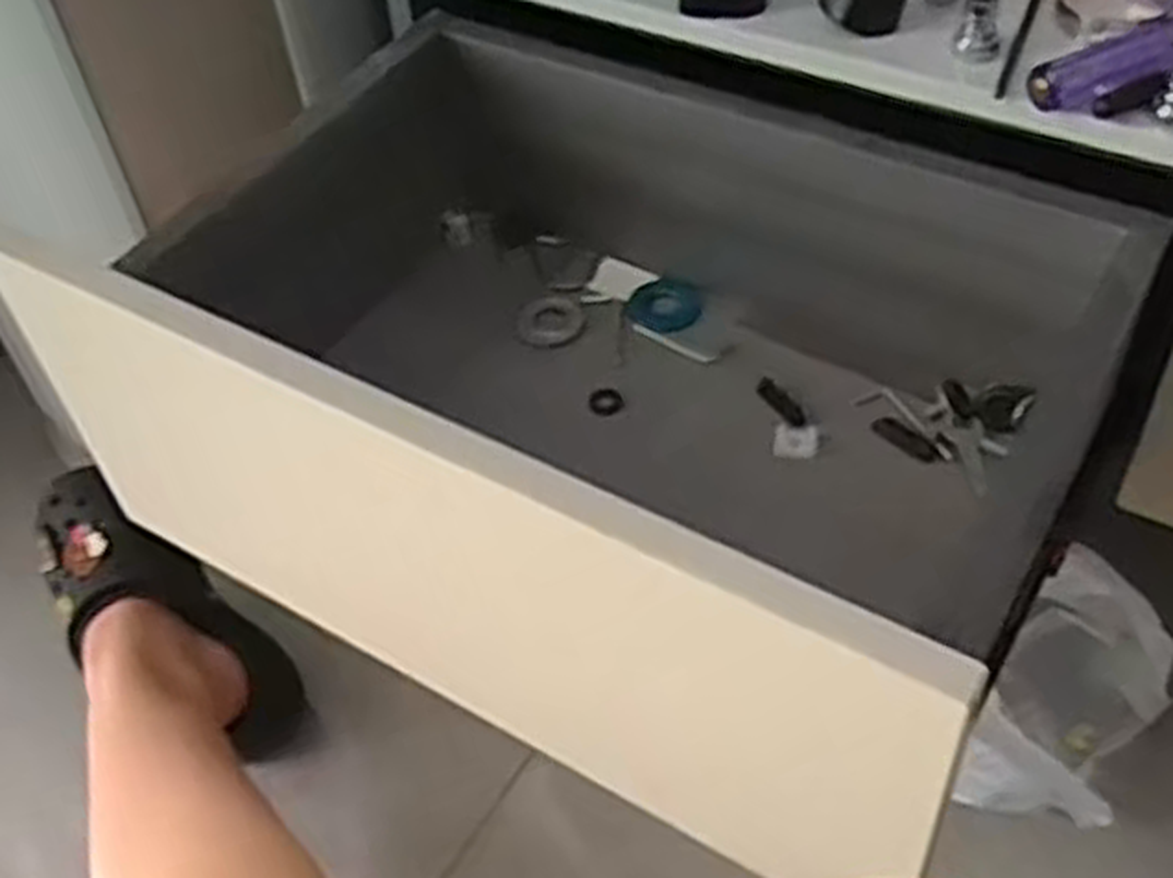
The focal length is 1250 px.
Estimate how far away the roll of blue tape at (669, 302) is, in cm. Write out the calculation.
Opposite edges: (625, 305), (704, 305)
True size ≈ 5.0 cm
Apparent size = 704 - 625 = 79 px
Distance from the camera = focal length · true size / apparent size = 1250 · 5.0 / 79 = 79.1 cm
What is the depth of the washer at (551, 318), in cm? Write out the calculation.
Opposite edges: (516, 322), (586, 322)
True size ≈ 4.4 cm
Apparent size = 586 - 516 = 70 px
Distance from the camera = focal length · true size / apparent size = 1250 · 4.4 / 70 = 78.6 cm
